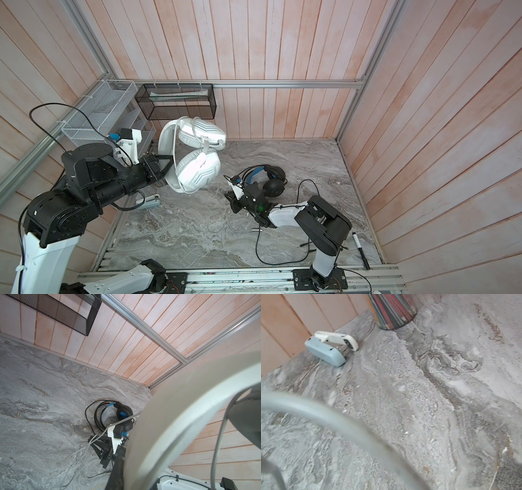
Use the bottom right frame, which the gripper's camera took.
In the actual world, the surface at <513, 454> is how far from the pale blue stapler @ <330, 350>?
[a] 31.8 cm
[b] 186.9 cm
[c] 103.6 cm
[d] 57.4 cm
[a]

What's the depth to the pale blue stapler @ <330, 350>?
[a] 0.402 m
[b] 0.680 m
[a]

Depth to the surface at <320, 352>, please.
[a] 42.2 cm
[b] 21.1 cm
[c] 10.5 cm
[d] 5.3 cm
[a]

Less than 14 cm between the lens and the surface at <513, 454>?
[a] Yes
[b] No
[b]

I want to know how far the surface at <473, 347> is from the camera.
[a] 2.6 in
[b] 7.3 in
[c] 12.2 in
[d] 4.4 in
[c]

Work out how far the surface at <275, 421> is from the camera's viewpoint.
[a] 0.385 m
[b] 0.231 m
[a]

